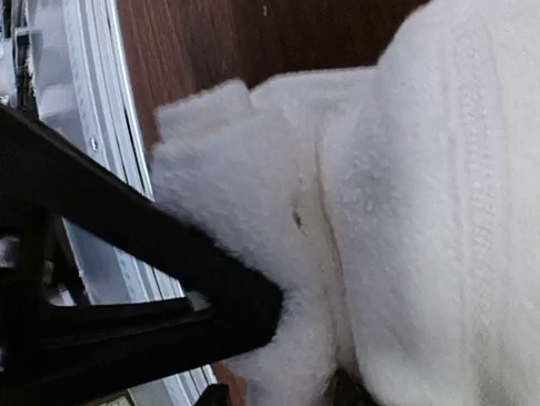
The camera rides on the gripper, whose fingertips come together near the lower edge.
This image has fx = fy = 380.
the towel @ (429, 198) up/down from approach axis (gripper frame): 5.8 centimeters up
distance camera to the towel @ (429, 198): 7.2 centimeters
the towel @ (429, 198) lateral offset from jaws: 2.9 centimeters to the right
